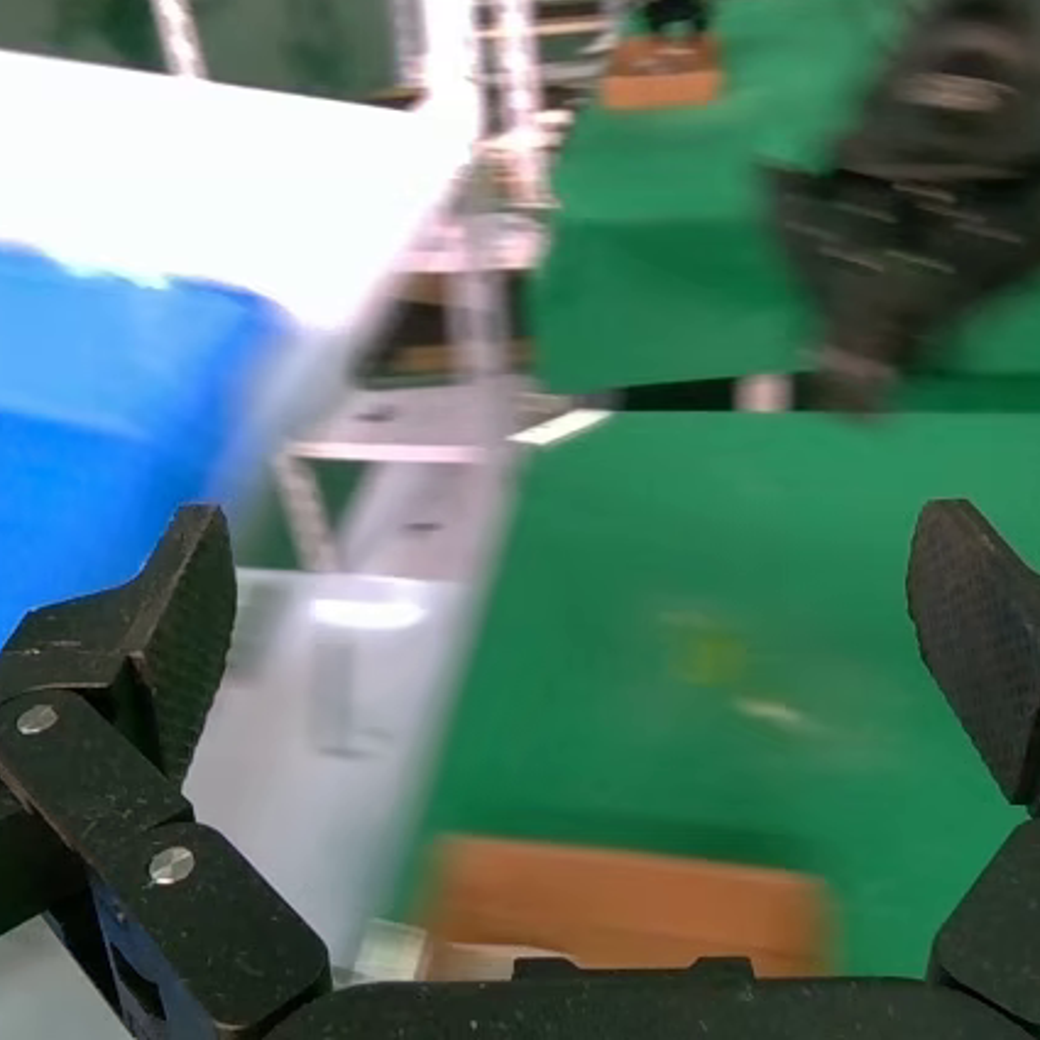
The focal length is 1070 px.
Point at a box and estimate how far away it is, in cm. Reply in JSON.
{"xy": [617, 911], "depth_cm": 53.2}
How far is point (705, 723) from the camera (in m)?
0.649
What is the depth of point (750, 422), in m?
0.901
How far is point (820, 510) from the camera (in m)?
0.799
